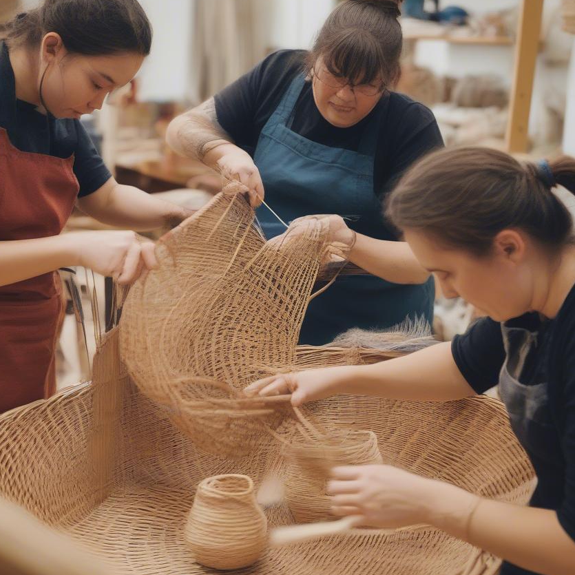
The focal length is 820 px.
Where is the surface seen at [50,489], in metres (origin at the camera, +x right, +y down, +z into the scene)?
(-0.41, 0.35, 1.43)

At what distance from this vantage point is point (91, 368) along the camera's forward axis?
59.3 inches

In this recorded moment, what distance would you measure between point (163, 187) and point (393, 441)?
3646 mm

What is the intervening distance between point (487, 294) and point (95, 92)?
75 centimetres

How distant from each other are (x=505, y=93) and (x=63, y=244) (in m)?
3.19

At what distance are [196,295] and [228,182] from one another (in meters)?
0.24

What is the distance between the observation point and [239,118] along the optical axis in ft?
6.09

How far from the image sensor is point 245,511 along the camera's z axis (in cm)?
136

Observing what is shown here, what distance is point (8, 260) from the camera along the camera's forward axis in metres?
1.31

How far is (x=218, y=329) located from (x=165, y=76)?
496cm

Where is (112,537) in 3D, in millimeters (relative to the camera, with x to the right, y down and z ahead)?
(-304, 433, 1428)

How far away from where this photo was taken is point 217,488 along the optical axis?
4.54ft

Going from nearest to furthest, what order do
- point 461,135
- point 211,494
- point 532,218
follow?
point 532,218 → point 211,494 → point 461,135

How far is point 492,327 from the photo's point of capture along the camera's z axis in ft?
4.24

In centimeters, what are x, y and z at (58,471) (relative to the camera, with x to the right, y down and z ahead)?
(-40, 33, 145)

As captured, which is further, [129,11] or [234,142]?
[234,142]

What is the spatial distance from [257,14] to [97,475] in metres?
5.31

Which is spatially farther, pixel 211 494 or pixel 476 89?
pixel 476 89

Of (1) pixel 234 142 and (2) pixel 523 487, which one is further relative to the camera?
(1) pixel 234 142

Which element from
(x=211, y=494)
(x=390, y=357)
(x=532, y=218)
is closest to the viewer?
(x=532, y=218)

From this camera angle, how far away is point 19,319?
1501 mm

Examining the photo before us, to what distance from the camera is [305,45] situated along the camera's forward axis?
6.03 meters

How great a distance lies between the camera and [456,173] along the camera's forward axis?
41.1 inches
